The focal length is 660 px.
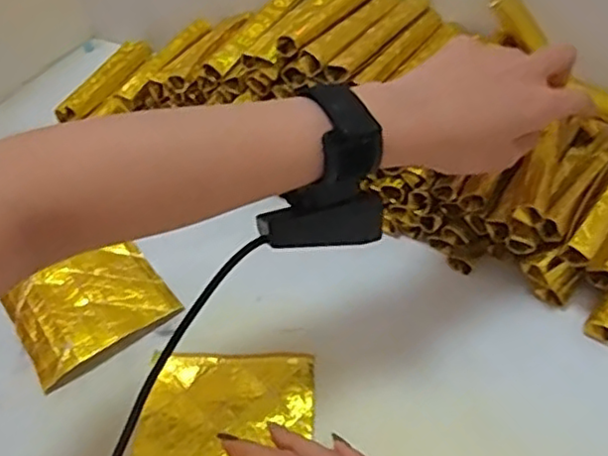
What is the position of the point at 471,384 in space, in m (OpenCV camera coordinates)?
(0.110, 0.102, 0.451)

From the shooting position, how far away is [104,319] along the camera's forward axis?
0.478 metres

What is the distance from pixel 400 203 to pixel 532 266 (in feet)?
0.340

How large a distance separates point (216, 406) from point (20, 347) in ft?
0.514

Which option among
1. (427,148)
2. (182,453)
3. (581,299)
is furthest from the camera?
(581,299)

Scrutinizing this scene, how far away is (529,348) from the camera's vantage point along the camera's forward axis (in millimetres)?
460

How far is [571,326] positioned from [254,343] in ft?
0.715

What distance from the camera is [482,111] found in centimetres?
38.5

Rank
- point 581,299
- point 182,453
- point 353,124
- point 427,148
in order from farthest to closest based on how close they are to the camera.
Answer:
point 581,299 → point 182,453 → point 427,148 → point 353,124

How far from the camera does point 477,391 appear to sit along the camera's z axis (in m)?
0.448

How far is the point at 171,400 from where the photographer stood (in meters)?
0.443

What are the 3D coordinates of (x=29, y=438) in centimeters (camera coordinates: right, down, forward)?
(-18.1, 13.8, 43.6)

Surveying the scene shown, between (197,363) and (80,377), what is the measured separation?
8.2 cm

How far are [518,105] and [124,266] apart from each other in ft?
1.028

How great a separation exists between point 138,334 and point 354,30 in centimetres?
27.7

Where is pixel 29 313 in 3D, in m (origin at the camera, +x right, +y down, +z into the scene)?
(-0.206, 0.064, 0.492)

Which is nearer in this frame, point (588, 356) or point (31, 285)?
point (588, 356)

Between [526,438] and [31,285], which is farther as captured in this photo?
[31,285]

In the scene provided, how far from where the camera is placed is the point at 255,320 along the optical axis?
488mm

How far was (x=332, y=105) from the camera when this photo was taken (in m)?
0.342

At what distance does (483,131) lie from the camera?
0.384m

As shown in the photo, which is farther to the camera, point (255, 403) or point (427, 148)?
point (255, 403)

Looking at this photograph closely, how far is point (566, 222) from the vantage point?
455mm
